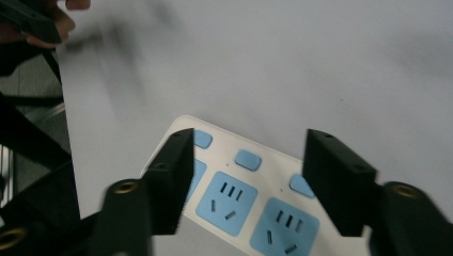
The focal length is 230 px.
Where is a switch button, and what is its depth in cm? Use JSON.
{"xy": [246, 159], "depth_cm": 16.9}
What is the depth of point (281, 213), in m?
0.149
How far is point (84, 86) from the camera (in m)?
0.289
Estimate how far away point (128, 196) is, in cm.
6.4
